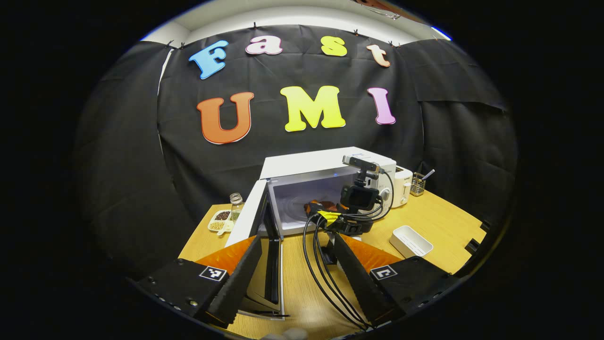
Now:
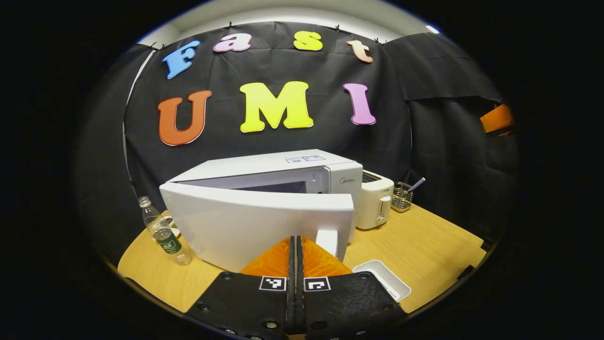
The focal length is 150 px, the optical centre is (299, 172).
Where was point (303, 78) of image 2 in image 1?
[334, 82]
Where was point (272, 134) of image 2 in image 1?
[311, 133]
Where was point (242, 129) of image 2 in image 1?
[287, 129]
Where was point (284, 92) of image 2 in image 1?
[320, 95]
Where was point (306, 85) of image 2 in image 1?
[337, 89]
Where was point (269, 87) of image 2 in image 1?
[306, 91]
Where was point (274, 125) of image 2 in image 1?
[314, 125]
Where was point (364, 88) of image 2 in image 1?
[385, 91]
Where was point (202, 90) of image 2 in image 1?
[244, 92]
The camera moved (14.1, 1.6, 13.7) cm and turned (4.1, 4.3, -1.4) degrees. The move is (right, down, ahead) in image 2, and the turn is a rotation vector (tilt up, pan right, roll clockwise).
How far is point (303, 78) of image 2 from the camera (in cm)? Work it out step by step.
Match in image 1: (334, 82)
Lens distortion: too large to triangulate
Depth by eye ≈ 64.4 cm
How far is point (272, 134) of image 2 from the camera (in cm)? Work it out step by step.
Match in image 1: (311, 133)
Lens distortion: too large to triangulate
Depth by eye ≈ 66.1 cm
